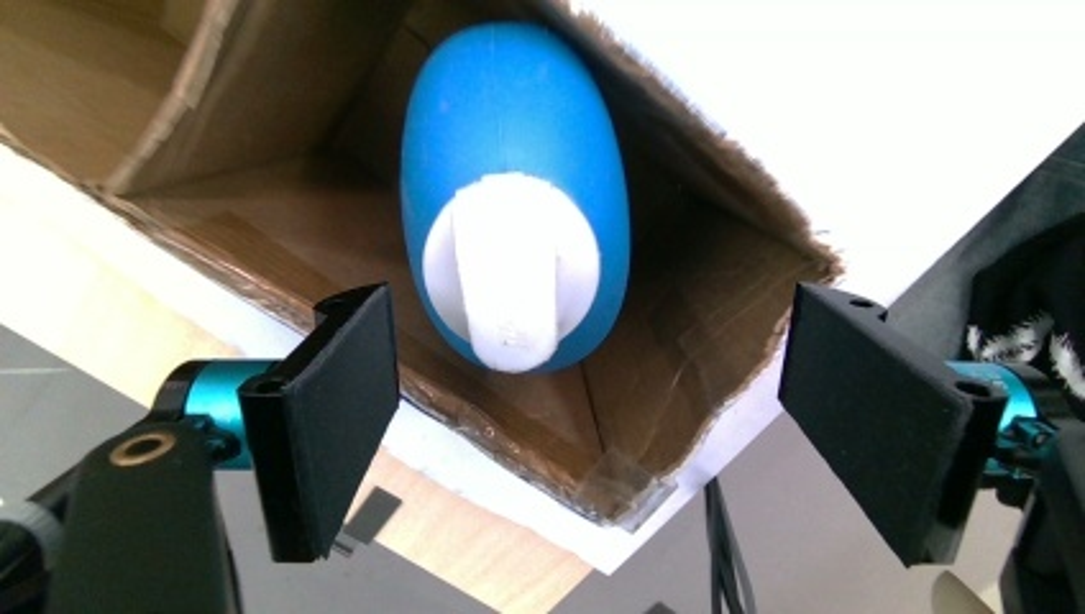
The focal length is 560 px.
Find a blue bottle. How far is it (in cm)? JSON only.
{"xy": [513, 193], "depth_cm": 9.8}
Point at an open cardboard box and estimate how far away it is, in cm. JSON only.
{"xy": [257, 141], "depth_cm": 17.8}
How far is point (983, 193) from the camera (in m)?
0.30
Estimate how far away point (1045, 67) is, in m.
0.28
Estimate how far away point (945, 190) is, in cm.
29.7
